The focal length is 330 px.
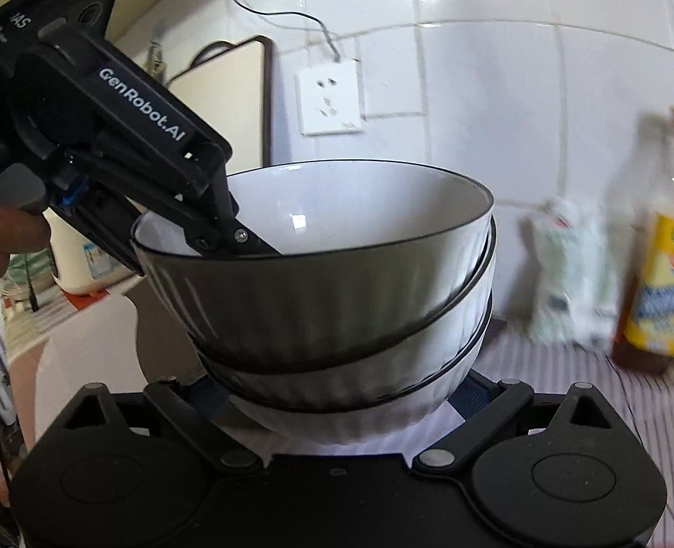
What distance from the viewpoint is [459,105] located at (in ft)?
1.01

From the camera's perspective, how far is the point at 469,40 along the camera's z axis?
26.8 cm

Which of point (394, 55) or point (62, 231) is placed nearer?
point (394, 55)

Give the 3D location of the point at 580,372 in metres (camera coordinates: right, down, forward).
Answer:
(0.240, 0.094, 0.256)

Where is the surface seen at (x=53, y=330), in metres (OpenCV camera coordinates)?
(-0.478, 0.088, 0.410)

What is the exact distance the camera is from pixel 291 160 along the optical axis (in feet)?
1.49

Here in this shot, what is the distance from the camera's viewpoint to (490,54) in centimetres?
26.4

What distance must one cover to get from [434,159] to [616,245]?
223 mm

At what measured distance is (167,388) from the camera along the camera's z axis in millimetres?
81

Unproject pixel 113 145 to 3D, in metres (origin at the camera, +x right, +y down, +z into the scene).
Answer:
(-0.073, -0.043, 0.087)

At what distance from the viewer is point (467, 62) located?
0.28 metres

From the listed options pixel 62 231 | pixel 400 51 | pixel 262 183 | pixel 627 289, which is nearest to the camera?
pixel 262 183

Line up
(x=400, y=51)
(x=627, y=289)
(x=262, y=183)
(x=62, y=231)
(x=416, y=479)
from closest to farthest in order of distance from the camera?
(x=416, y=479) < (x=262, y=183) < (x=627, y=289) < (x=400, y=51) < (x=62, y=231)

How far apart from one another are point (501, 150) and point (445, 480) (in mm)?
340

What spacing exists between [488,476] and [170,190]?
0.12 metres

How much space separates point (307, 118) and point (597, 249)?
1.251 ft

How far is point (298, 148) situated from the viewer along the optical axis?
441 mm

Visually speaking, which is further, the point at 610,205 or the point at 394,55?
the point at 394,55

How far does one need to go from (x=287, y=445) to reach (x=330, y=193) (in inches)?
7.46

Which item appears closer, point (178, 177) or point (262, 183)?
point (178, 177)

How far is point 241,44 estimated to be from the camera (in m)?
0.40

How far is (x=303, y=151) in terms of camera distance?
0.44m

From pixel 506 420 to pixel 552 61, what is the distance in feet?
1.12
